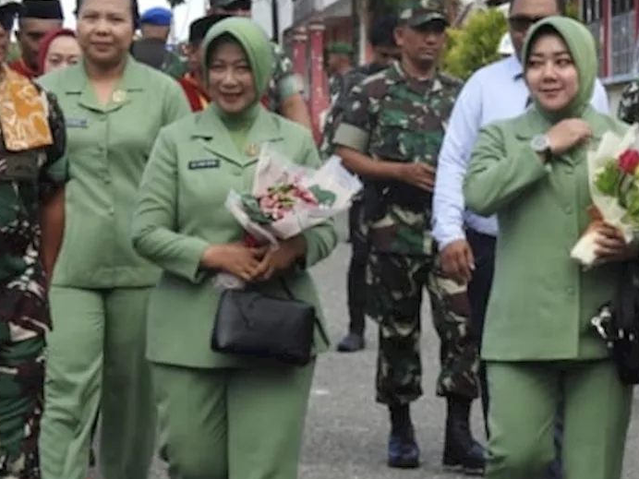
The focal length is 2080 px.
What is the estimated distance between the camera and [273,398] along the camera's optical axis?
6.37 m

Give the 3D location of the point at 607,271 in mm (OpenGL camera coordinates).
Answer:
(894, -100, -6459)

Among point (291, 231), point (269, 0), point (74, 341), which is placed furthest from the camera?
point (269, 0)

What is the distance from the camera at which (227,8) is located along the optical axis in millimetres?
9257

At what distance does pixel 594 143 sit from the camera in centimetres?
643

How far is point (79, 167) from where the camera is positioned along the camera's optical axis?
297 inches

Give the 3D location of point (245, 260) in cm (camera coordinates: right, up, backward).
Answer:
(-22, -6, -629)

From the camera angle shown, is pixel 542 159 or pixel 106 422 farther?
pixel 106 422

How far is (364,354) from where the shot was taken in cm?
1430

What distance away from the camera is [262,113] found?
21.7ft

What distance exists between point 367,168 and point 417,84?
0.45 m

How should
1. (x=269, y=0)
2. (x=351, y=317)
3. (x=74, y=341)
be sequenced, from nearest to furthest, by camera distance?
1. (x=74, y=341)
2. (x=351, y=317)
3. (x=269, y=0)

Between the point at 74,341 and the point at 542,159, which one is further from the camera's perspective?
the point at 74,341

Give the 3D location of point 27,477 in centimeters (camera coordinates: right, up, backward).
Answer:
(-90, -73, -643)

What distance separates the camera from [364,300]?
574 inches

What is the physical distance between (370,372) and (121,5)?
604 centimetres

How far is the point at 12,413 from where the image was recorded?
6.41 meters

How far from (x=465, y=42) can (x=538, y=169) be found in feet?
95.9

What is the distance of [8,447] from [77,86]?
1677 millimetres

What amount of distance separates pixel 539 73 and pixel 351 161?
3.03m

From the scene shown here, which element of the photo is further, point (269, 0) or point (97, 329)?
point (269, 0)

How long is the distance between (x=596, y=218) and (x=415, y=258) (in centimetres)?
311

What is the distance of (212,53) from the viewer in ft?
21.2
